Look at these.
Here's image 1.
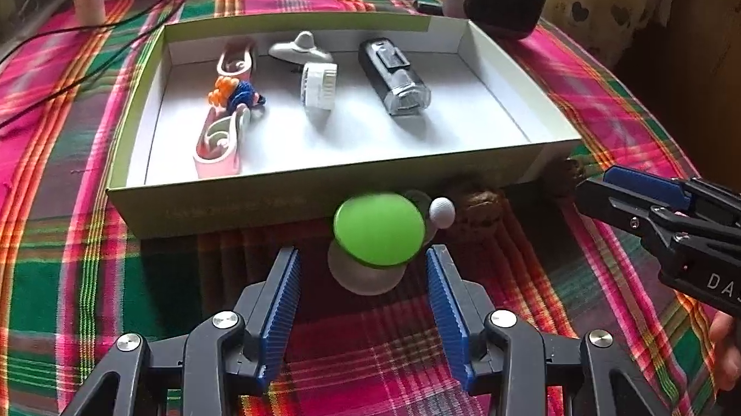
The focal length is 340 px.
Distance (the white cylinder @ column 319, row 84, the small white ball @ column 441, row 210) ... 9.9cm
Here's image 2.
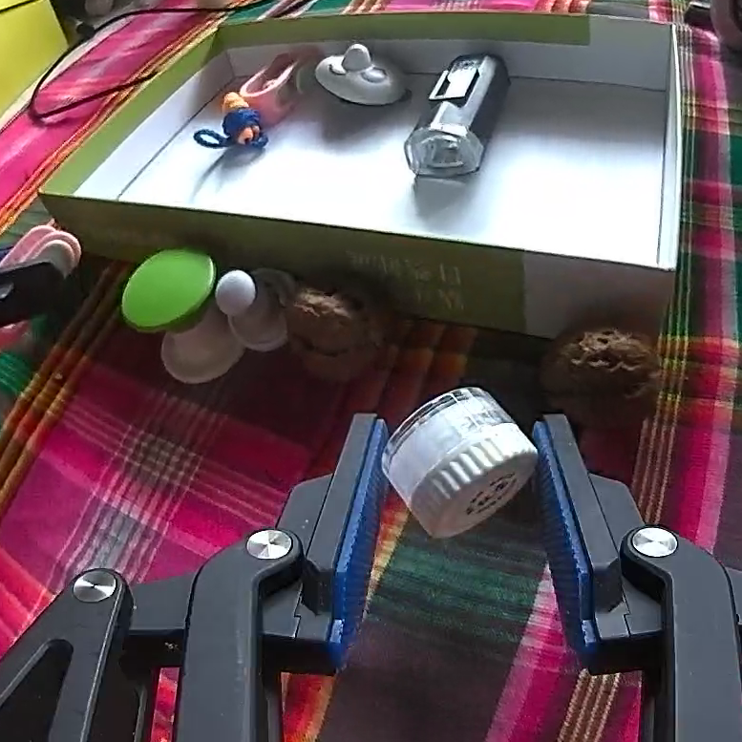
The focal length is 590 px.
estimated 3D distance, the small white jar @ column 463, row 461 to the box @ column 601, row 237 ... 11.0cm
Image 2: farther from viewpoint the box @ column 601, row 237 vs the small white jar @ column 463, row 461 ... The box
